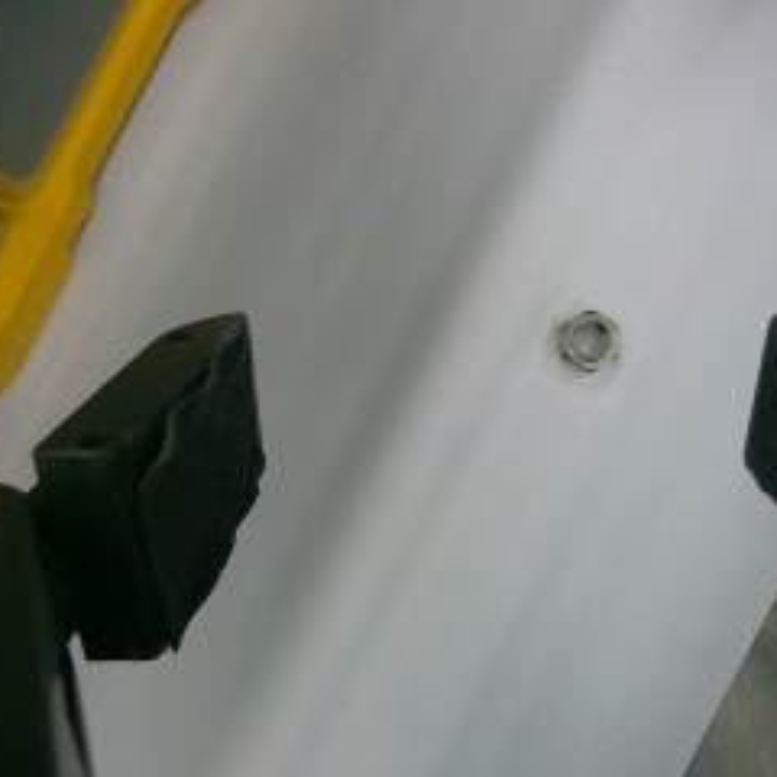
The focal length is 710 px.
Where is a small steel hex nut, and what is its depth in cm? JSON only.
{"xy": [590, 341], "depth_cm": 26.9}
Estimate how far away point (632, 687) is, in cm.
27.0
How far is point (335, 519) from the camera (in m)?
0.27
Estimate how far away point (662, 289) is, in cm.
27.5
